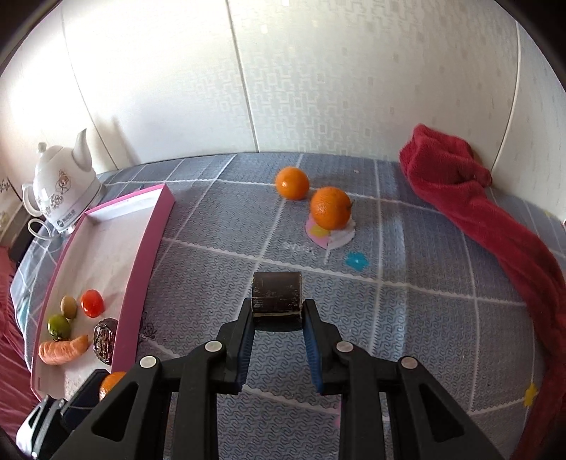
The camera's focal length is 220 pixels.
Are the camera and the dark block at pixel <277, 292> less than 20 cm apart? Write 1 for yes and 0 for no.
1
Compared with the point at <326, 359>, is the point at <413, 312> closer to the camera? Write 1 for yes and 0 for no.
0
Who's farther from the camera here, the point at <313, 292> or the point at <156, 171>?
The point at <156, 171>.
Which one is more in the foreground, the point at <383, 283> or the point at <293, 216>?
The point at <383, 283>.
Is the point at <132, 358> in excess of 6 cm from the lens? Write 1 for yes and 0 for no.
1
